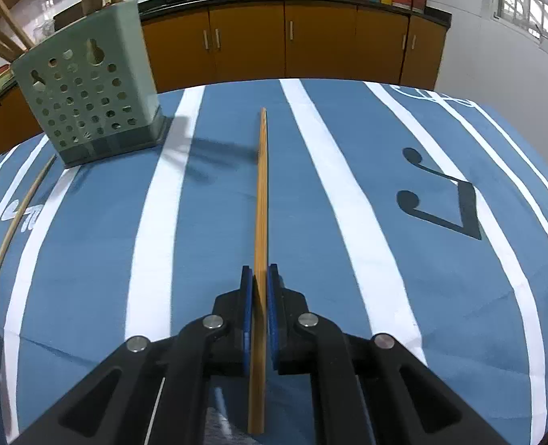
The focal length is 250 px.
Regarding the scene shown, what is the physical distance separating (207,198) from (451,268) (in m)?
0.178

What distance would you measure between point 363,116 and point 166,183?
21.7 centimetres

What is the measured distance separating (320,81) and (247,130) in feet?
0.553

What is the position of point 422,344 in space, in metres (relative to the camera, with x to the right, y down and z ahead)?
(0.083, 0.067, 0.106)

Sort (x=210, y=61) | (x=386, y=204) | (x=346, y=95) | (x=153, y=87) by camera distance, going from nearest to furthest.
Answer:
1. (x=386, y=204)
2. (x=153, y=87)
3. (x=346, y=95)
4. (x=210, y=61)

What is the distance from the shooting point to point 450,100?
327 millimetres

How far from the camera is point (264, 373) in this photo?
0.327ft

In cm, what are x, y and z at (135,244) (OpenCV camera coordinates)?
(-9.2, 1.6, 14.5)

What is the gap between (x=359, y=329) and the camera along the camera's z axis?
0.376ft

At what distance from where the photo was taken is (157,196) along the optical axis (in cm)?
17.1

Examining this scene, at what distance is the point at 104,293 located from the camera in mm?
122

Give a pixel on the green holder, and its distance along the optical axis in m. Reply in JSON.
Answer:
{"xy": [87, 99], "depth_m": 0.153}

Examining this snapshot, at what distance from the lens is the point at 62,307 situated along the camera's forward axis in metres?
0.112

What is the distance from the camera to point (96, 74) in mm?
137

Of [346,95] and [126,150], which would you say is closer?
[126,150]

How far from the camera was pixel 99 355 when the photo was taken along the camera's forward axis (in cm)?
9.8

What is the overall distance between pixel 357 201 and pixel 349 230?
27 mm

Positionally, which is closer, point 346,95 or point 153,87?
point 153,87
